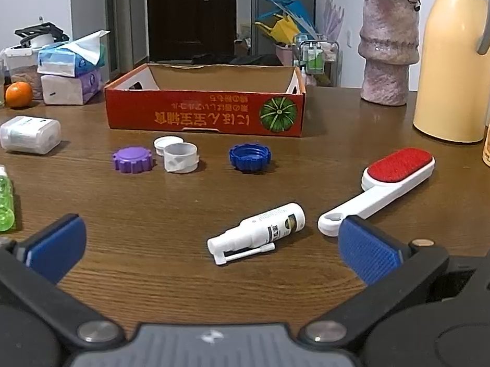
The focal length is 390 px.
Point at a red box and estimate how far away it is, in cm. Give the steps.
Location: (205, 113)
Edge pixels: (105, 96), (305, 102)
Span in the image = √((305 − 105)² + (102 − 96)²) = 200 px
Real span ≈ 32.2 cm
Depth = focal length × real span ÷ span in the image = 390 × 32.2 ÷ 200 = 62.8 cm
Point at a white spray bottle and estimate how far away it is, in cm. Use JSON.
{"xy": [257, 232], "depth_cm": 33.3}
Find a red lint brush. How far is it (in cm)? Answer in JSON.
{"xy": [382, 187], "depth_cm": 39.6}
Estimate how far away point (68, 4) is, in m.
2.830
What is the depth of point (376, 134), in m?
0.613
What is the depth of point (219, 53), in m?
5.065
